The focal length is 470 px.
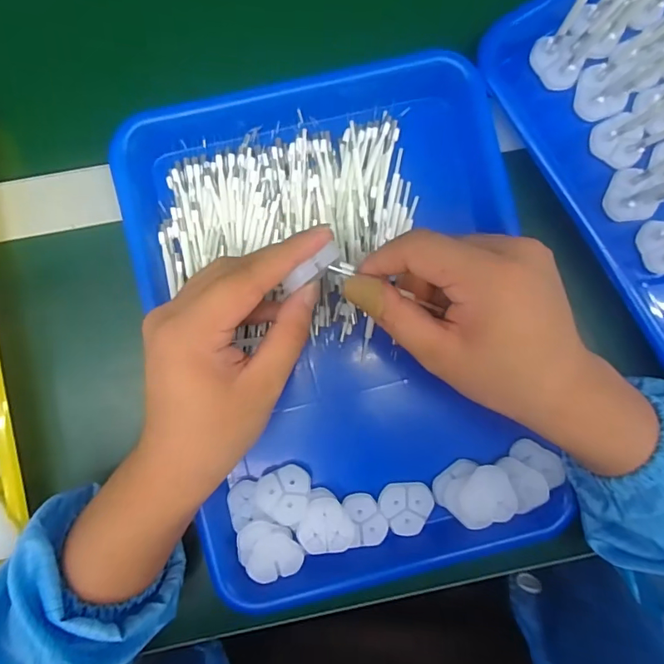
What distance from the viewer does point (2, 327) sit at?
30.8cm

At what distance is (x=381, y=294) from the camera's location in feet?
0.799

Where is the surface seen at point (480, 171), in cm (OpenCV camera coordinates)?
(10.1, -10.9, 32.1)

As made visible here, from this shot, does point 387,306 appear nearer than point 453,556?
Yes

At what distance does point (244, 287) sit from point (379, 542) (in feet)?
0.678

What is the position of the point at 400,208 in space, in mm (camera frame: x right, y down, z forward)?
(48, -86, 330)

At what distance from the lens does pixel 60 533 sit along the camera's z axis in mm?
263

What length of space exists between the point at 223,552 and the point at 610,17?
0.439 m

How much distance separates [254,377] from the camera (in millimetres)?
240

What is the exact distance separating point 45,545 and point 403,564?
220 millimetres

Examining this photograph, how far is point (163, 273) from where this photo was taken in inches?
12.20

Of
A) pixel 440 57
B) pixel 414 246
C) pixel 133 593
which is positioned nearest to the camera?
pixel 414 246

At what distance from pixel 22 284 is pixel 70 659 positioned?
0.754ft

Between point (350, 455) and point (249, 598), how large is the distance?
116 mm

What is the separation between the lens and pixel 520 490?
0.313 m

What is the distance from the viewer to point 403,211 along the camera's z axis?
33.1cm

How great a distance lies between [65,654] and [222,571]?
0.092m

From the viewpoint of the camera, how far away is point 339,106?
326 mm

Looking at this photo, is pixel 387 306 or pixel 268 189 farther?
pixel 268 189

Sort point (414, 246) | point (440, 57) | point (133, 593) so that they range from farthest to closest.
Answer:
point (440, 57), point (133, 593), point (414, 246)

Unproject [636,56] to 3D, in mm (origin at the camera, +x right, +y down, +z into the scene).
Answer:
(207, -187, 320)

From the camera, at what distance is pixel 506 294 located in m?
0.220

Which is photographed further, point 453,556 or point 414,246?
point 453,556
